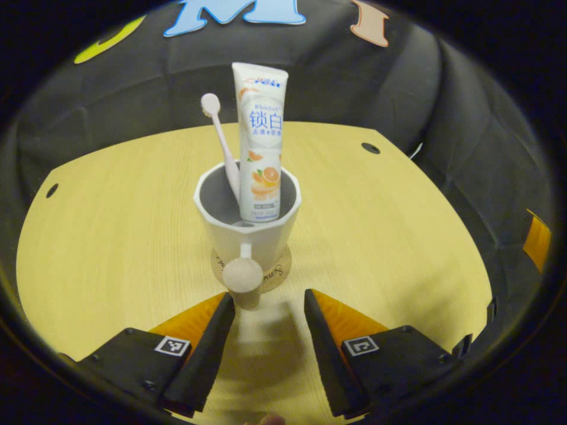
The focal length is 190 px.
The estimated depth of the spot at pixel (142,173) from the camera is 0.262 metres.
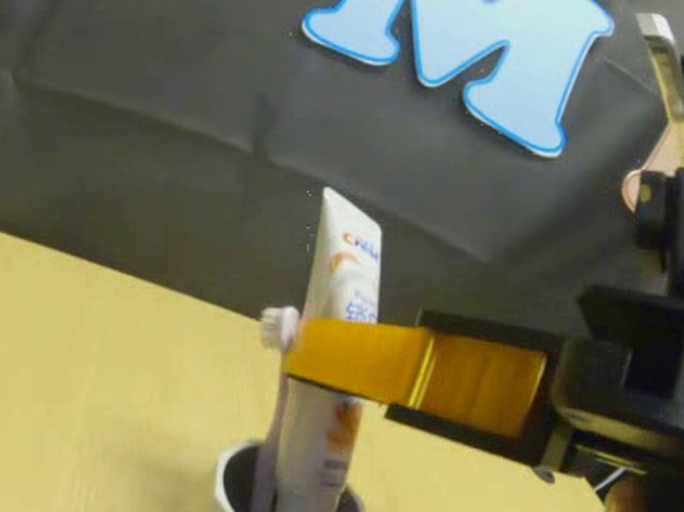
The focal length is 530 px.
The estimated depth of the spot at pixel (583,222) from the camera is 0.777 metres.
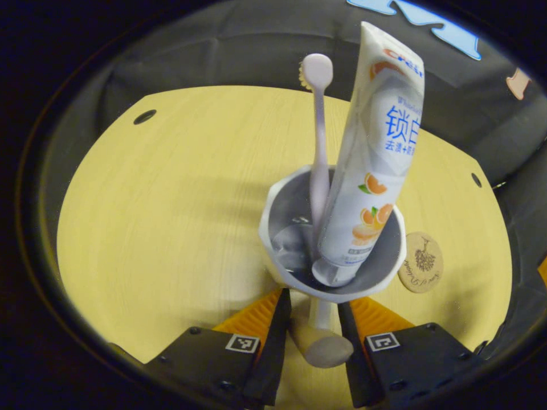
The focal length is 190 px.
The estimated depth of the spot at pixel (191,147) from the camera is 0.234 metres.
